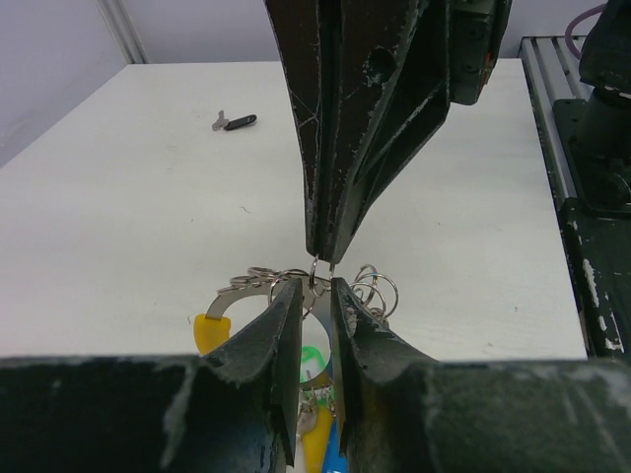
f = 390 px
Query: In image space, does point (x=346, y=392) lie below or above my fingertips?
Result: below
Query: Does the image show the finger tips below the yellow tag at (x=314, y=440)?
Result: no
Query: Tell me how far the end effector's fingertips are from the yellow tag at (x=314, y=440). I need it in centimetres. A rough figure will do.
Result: 15 centimetres
